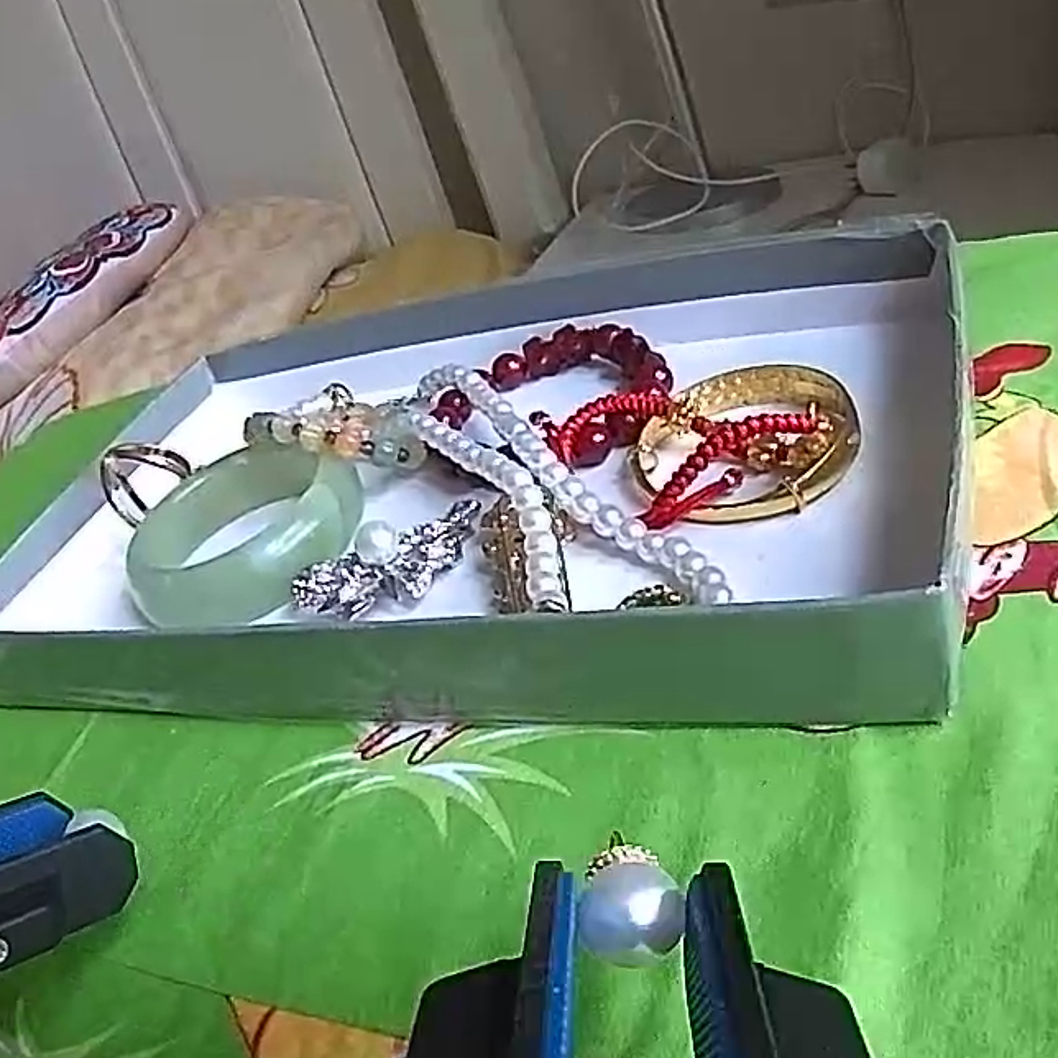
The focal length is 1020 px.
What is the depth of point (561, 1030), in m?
0.087
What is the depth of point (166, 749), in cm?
24.0
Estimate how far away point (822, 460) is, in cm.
23.5
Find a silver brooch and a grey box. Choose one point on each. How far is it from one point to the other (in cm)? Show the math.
Silver brooch: pixel (396, 562), depth ~ 25.1 cm
Grey box: pixel (853, 636), depth ~ 16.5 cm
Gap in the image plane ~ 9.5 cm
Depth gap = 25.1 - 16.5 = 8.6 cm
Distance = sqrt(gap in the image plane**2 + depth gap**2) = sqrt(9.5**2 + 8.6**2) = 12.8 cm
